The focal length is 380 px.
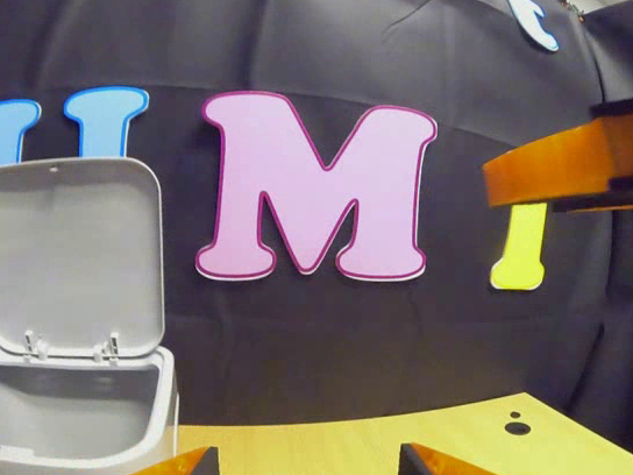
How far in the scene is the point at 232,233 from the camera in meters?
0.518

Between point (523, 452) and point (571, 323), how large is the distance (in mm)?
374

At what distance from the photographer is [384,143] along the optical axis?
1.797ft

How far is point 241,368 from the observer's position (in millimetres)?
552

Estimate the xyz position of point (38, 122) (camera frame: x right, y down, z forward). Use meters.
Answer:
(-0.416, -0.217, 0.429)

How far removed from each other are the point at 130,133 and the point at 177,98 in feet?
0.288

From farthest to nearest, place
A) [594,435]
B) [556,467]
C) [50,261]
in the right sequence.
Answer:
[594,435]
[556,467]
[50,261]

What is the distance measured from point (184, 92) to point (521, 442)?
870 millimetres

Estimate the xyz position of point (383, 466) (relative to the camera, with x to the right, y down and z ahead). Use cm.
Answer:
(11.0, 40.0, 47.1)

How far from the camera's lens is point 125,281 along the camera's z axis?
30.0 centimetres

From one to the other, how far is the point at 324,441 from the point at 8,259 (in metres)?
0.561

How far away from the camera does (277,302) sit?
1.798 ft

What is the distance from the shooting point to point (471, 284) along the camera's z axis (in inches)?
24.11

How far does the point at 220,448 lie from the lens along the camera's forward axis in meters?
0.496

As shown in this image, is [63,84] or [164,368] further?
[63,84]

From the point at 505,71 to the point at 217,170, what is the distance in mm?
587

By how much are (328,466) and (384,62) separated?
73.4cm

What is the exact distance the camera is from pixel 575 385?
0.727 metres

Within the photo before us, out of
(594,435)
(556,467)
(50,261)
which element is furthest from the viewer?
(594,435)

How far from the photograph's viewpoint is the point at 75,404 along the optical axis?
31.0 centimetres

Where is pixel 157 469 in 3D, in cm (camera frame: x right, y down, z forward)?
(-5.8, 9.4, 10.1)

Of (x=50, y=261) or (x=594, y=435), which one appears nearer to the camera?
(x=50, y=261)

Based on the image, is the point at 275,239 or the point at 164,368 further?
the point at 275,239
